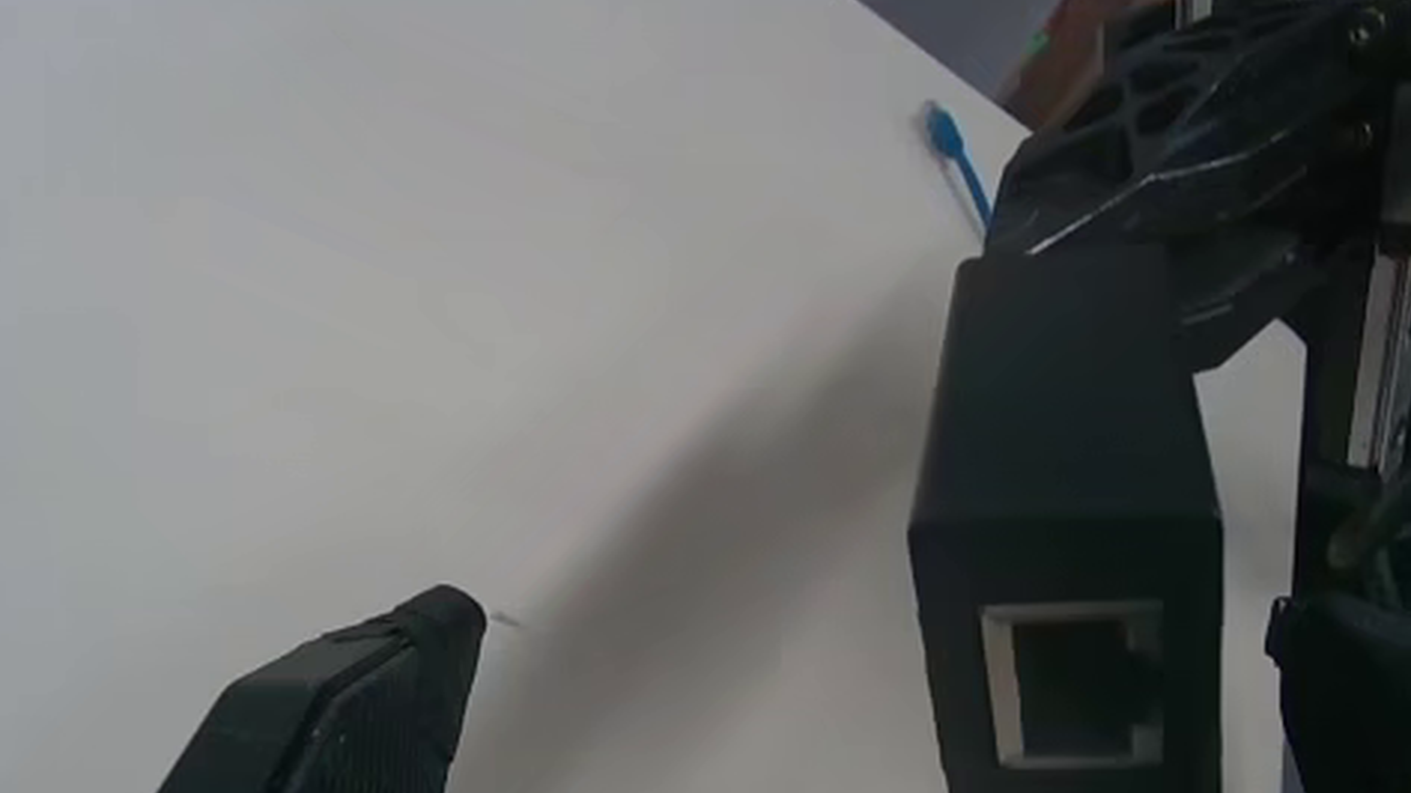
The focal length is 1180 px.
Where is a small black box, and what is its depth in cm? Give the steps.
Position in the image: (1063, 538)
Opposite edges: (926, 655), (1218, 655)
Apparent span = 1218 - 926 = 292 px
Real span ≈ 1.8 cm
Distance from the camera = focal length * real span / apparent span = 1180 * 1.8 / 292 = 7.3 cm
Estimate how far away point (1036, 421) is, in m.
0.081
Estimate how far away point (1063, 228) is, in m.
0.119
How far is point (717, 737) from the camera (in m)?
0.210
